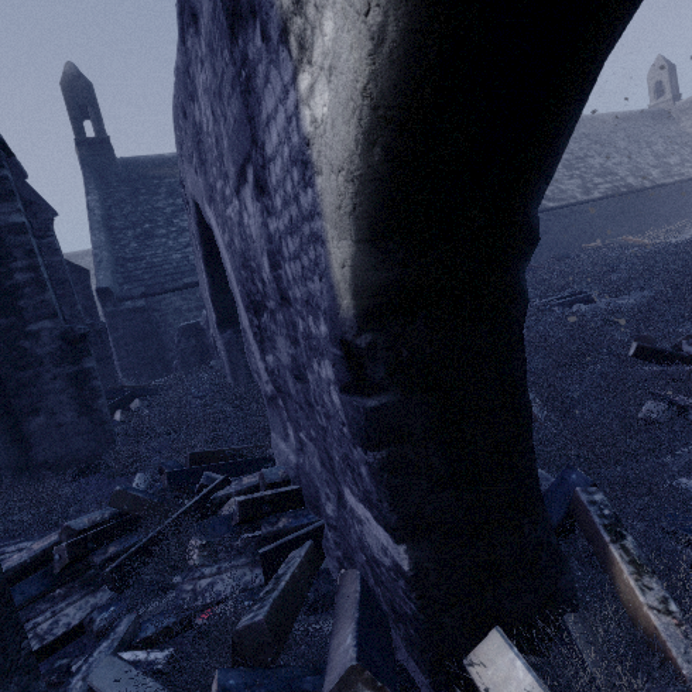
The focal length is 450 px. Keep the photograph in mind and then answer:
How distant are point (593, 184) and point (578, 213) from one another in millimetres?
2885

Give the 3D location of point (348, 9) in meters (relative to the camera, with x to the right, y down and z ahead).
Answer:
(0.01, -0.86, 1.10)

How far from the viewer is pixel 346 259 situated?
1571mm

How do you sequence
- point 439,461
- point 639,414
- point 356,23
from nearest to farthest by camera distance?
point 356,23 → point 439,461 → point 639,414

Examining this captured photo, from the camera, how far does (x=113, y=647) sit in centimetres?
305

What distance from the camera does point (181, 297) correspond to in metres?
15.3

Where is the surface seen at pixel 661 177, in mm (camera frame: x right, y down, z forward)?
(18734, -10075, 25958)

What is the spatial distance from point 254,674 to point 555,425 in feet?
11.1

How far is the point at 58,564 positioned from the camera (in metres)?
3.83

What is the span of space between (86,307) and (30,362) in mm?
8607

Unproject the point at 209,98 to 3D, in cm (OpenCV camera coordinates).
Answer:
(-96, -176, 311)

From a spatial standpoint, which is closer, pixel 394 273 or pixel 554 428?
pixel 394 273

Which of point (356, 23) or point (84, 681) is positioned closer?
point (356, 23)

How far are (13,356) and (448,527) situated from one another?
701 centimetres

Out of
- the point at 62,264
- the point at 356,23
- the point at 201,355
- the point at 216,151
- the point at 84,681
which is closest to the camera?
the point at 356,23

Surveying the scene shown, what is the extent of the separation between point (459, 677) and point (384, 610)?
0.51 meters

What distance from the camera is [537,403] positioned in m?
4.71

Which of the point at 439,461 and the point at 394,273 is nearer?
the point at 394,273

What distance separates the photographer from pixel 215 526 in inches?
161

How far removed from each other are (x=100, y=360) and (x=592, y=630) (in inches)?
440

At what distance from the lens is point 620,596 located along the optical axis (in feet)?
7.62

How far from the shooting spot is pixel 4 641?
2.60 meters

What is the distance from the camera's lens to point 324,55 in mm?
1317
